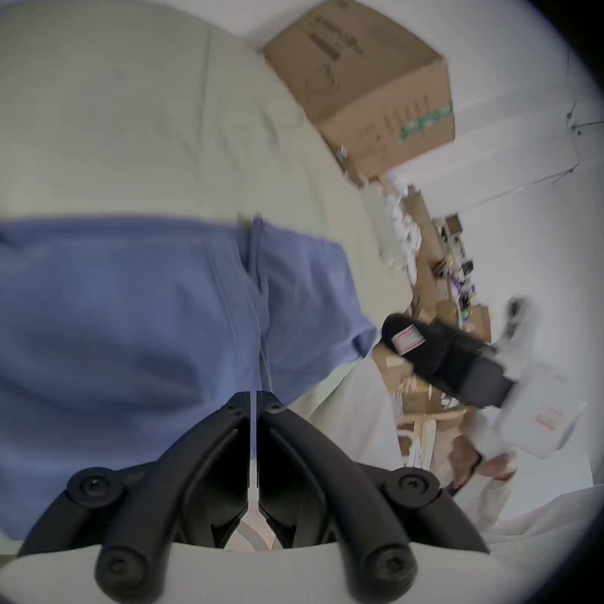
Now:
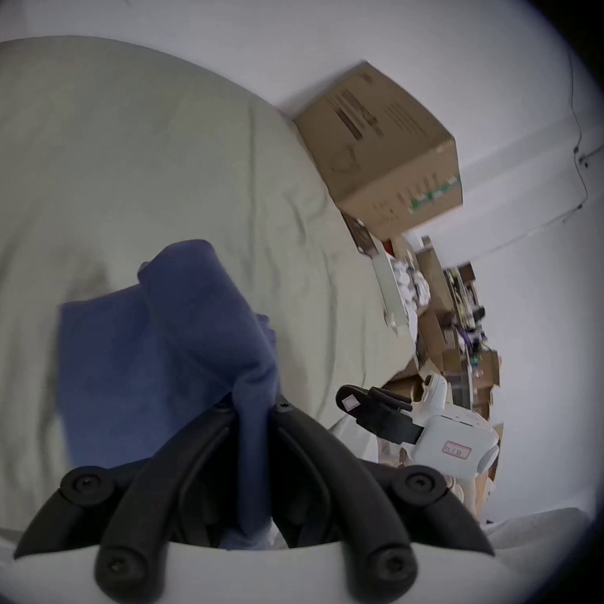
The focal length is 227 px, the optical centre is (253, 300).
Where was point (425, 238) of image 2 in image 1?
[410, 187]
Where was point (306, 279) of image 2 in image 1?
[268, 179]
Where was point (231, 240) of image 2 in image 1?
[133, 115]
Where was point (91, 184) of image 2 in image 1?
out of view
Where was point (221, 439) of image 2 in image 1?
on the gripper
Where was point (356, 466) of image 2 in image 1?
on the gripper
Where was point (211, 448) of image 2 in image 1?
on the gripper
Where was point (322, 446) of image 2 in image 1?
on the gripper
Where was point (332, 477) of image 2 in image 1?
on the gripper
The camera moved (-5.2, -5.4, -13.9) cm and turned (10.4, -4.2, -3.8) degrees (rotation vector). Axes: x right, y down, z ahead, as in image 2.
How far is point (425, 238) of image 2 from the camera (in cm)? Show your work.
In image 1: (410, 187)
Lens distortion: too large to triangulate
Estimated depth ~ 181.4 cm
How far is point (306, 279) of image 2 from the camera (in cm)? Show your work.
In image 1: (268, 179)
Lens distortion: too large to triangulate
Estimated depth ~ 39.5 cm
